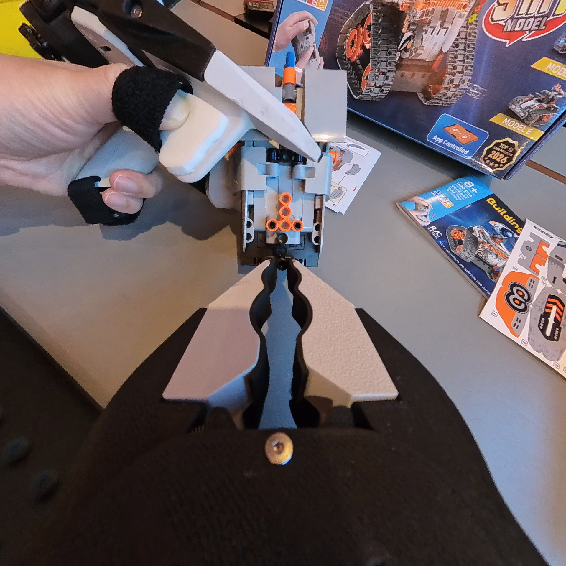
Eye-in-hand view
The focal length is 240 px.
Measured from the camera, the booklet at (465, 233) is 243 millimetres away.
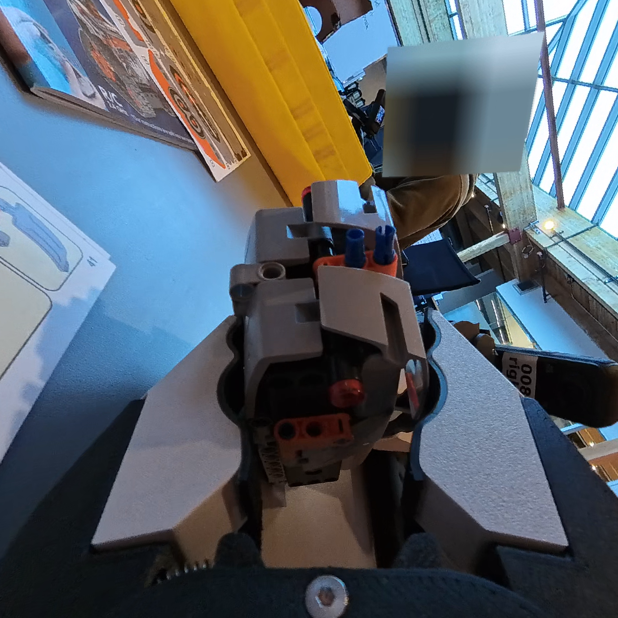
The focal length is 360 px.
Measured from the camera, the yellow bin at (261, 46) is 379 millimetres away.
